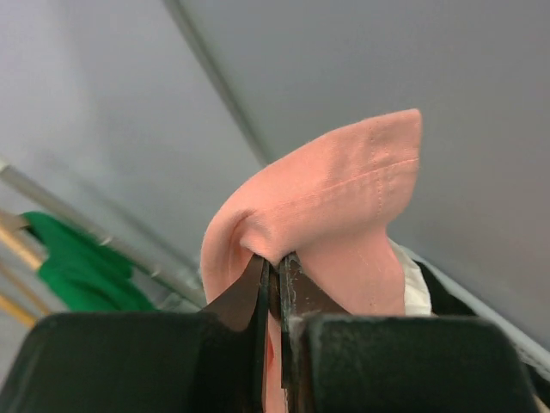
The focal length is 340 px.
camera range to pixel (530,63) (cm): 22
depth of pixel (411,142) (cm): 12
less depth (pixel (232,363) vs pixel (263,188)): pixel (232,363)
pixel (253,299) distance from lens (cm): 9
range to pixel (354,208) (cm): 12
Distance (pixel (530,63), pixel (253,299)) (cm): 24
viewer distance to pixel (137,302) (cm): 69
